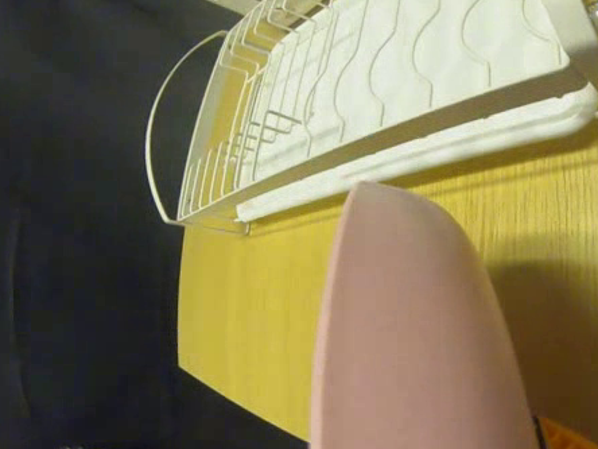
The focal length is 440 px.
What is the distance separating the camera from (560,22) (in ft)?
0.329

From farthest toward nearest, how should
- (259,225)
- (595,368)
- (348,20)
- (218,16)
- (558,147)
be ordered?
(218,16)
(259,225)
(348,20)
(558,147)
(595,368)

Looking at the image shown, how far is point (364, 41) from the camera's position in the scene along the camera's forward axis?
0.352 m

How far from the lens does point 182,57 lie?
99.4 centimetres

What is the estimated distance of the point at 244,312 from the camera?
1.491 feet

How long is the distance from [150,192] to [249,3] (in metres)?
0.637

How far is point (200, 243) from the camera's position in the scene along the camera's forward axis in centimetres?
62.9

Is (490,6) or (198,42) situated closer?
(490,6)

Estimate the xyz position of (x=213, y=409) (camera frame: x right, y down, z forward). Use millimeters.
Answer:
(-247, 480, 978)

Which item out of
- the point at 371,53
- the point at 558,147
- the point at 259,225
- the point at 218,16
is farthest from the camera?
the point at 218,16

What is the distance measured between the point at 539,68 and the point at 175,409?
3.560 ft

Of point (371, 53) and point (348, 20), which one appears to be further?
point (348, 20)

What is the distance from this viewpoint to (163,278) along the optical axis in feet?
3.384

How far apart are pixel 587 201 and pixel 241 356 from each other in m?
0.381

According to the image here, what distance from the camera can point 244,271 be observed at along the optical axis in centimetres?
46.8

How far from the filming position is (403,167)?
269 mm

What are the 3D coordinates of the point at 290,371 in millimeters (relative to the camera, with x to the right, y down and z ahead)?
(-15, 139, 360)

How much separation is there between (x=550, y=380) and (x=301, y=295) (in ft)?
0.721

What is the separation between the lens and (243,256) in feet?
1.566

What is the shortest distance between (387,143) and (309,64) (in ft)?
0.857

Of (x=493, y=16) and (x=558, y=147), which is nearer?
(x=558, y=147)

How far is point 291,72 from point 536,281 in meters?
0.361

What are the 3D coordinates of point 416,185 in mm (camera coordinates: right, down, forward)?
(76, -30, 282)
